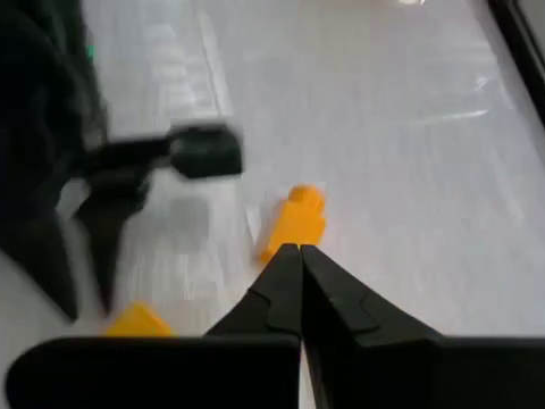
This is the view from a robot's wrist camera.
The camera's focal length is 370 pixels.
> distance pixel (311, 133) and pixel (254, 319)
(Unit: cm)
25.6
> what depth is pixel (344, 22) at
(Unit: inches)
13.9
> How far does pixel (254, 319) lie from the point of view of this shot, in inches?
2.5
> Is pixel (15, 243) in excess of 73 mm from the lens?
yep
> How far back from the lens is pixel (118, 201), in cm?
17.8
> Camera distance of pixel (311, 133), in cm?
30.5
